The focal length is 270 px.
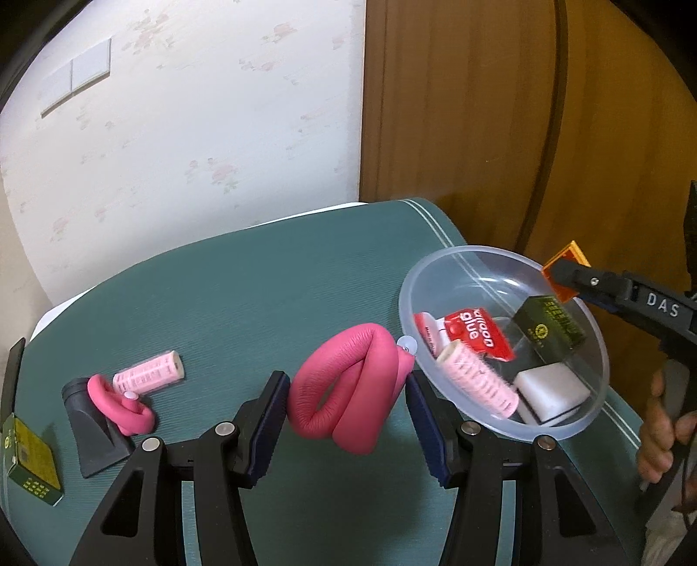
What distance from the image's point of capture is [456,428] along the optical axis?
77 mm

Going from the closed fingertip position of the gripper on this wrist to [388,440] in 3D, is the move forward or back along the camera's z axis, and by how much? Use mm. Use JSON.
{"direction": "forward", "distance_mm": 46}

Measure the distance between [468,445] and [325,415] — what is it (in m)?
0.06

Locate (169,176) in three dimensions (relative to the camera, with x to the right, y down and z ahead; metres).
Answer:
(-0.338, -0.245, 0.382)

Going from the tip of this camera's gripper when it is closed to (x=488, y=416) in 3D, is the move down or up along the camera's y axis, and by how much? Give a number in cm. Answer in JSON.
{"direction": "down", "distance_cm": 3.6}

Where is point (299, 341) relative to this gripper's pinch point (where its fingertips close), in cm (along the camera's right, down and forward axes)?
(-4.2, -0.4, 10.0)

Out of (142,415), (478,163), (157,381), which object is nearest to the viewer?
(142,415)

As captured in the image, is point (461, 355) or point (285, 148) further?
point (285, 148)

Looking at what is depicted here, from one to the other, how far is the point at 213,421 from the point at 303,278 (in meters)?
0.16

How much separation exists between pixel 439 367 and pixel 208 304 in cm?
21.4

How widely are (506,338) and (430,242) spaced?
0.492ft

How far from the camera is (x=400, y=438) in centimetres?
17.7

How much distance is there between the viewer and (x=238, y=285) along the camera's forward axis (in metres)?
0.26

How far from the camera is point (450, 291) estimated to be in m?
0.28

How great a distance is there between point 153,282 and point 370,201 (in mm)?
472

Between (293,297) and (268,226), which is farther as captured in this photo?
(268,226)

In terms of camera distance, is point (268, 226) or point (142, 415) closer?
point (142, 415)

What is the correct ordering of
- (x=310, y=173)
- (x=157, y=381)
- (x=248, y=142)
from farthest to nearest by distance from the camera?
1. (x=310, y=173)
2. (x=248, y=142)
3. (x=157, y=381)

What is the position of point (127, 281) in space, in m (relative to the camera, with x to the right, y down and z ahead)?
(-0.264, -0.029, 0.241)

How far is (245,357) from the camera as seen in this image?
216mm

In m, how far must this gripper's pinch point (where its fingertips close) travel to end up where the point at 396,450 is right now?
0.09

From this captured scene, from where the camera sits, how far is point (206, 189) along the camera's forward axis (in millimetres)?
441

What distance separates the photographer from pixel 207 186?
1.441ft

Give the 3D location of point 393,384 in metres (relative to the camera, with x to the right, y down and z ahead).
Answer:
(0.018, 0.031, 0.103)

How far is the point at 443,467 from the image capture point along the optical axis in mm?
65

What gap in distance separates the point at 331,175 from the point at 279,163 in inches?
5.00

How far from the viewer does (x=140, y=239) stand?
0.42 metres
